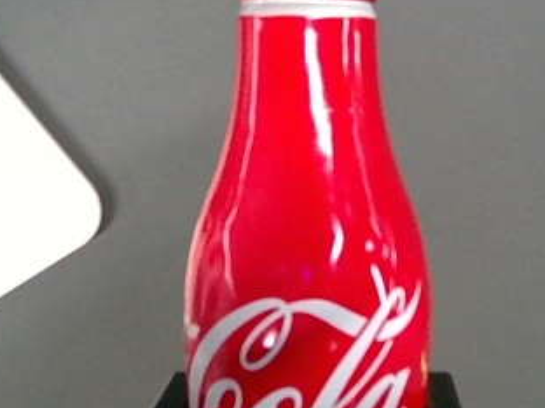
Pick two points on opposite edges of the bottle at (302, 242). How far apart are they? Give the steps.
True size: about 4.4 cm
Endpoints: (193, 242), (421, 242)
Size in the image = 421 - 193 = 228 px
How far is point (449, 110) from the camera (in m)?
0.50
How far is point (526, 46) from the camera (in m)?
0.49
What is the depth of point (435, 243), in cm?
54.0
